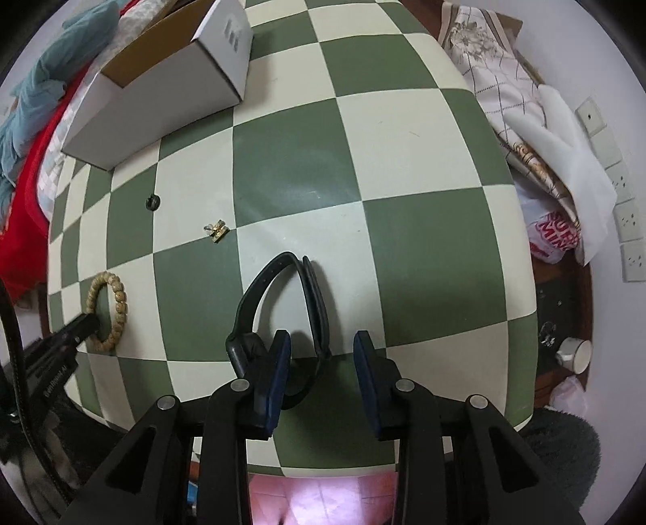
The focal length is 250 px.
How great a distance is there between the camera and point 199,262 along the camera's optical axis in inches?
5.82

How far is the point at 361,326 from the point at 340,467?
9.8 cm

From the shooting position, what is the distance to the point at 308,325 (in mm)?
134

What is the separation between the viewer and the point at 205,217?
149 mm

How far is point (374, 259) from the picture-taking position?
0.426 feet

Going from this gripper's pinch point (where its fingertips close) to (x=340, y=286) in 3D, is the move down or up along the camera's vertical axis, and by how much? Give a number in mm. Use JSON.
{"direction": "up", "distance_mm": 30}

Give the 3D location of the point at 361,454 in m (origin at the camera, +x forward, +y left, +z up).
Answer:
(0.124, -0.025, -0.113)

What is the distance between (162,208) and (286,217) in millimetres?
104

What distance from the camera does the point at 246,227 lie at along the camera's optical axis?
143 millimetres

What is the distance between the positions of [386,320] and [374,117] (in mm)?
124

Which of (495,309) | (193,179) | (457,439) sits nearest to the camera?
(457,439)

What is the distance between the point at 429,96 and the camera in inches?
5.02

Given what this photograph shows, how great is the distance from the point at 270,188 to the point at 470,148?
0.426 feet

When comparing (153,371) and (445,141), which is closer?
(445,141)

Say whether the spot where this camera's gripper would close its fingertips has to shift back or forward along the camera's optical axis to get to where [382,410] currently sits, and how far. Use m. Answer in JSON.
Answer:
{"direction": "back", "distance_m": 0.059}

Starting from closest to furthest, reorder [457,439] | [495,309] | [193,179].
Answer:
[457,439] → [495,309] → [193,179]

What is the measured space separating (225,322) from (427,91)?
20.6cm

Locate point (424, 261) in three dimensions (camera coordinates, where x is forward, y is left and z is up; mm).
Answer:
(125, -55, 7)

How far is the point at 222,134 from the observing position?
0.151 metres

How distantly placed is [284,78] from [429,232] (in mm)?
155

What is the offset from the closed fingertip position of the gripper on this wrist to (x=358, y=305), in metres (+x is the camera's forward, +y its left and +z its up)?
(0.001, -0.018, 0.020)

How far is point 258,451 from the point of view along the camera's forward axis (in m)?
0.136

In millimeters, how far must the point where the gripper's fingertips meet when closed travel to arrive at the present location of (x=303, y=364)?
19

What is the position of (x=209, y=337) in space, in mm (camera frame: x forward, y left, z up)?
(144, 72, -40)

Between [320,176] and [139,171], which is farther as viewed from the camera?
[139,171]

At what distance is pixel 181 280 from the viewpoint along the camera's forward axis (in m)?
0.150
